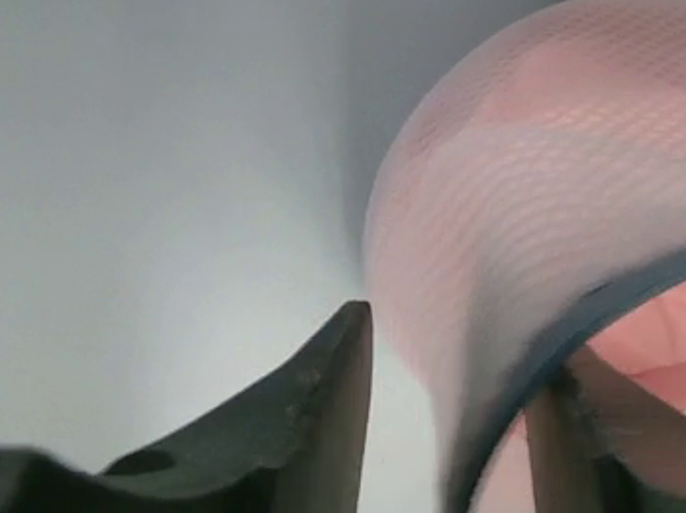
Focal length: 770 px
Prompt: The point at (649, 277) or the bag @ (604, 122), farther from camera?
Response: The bag @ (604, 122)

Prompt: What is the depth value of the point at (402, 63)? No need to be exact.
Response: 24 cm

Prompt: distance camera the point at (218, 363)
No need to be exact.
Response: 26 cm

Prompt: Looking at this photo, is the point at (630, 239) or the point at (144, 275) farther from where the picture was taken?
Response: The point at (144, 275)

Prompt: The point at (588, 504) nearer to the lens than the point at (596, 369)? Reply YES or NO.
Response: YES

